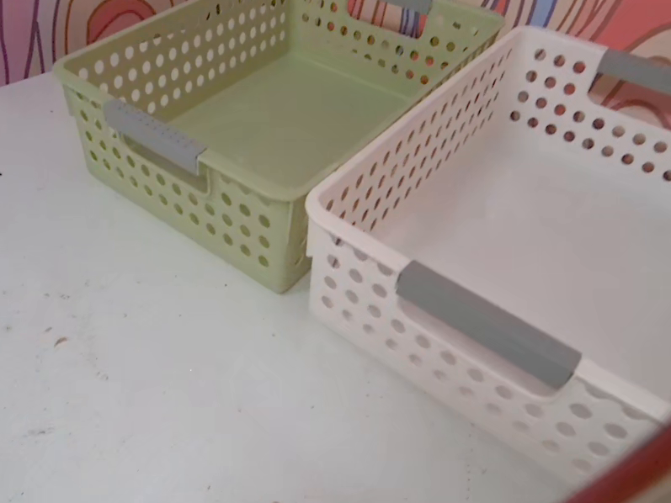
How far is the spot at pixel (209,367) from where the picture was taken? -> Looking through the camera, the spot at pixel (209,367) is about 31.6 centimetres away.
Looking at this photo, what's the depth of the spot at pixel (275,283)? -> Measured from the camera, the spot at pixel (275,283) is 35.7 centimetres away.
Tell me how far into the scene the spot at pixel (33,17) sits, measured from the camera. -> The spot at pixel (33,17) has a depth from the camera of 56.3 centimetres.
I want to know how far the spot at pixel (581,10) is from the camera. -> The z-distance from the camera to the spot at pixel (581,10) is 51.4 centimetres.
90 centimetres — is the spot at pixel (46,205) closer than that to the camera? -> yes
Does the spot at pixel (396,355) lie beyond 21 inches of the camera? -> no
